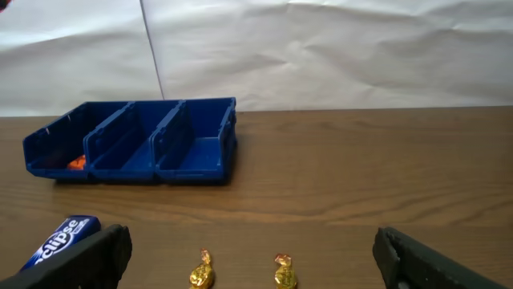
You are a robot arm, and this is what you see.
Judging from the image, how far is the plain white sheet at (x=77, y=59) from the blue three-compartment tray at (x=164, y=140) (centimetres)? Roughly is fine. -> Estimated: 38 centimetres.
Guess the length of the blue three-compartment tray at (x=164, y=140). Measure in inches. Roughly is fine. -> 12 inches or so.
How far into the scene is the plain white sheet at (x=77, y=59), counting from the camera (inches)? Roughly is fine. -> 23 inches, roughly.
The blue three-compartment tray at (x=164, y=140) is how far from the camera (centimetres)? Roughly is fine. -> Roughly 39 centimetres from the viewpoint.
